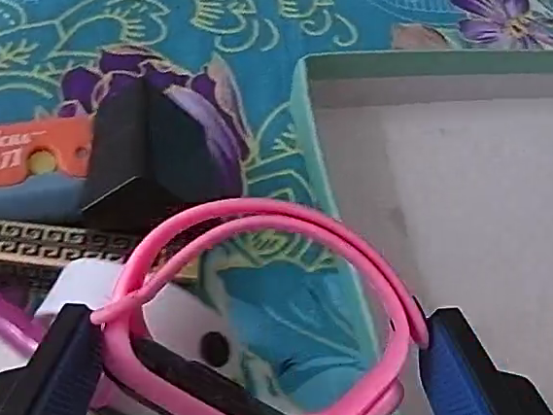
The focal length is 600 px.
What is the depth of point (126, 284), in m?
0.115
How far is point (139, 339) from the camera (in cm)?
11.2
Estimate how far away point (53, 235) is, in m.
0.187
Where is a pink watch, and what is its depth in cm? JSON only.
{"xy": [176, 386], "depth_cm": 10.7}
